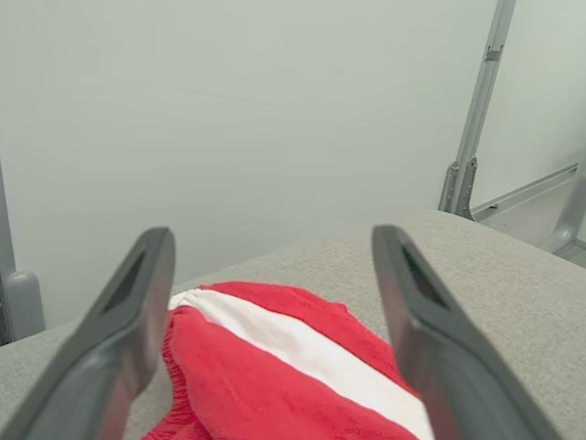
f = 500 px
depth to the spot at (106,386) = 7.2 centimeters.
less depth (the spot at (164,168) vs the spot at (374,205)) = The spot at (164,168).
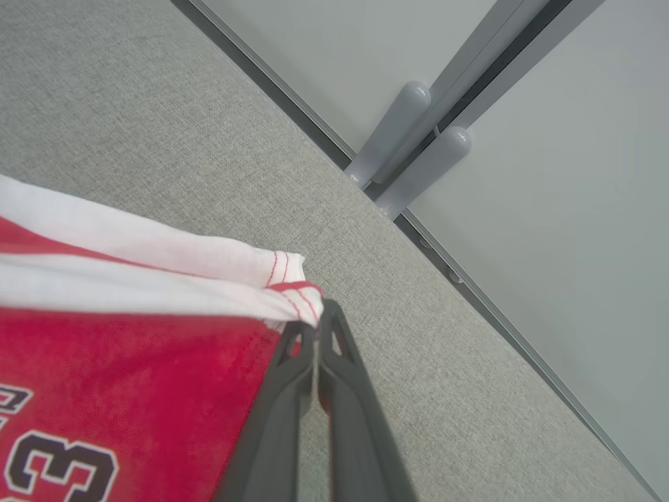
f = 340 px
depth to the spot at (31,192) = 11.0 centimeters.
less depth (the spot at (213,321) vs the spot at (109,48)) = The spot at (213,321).
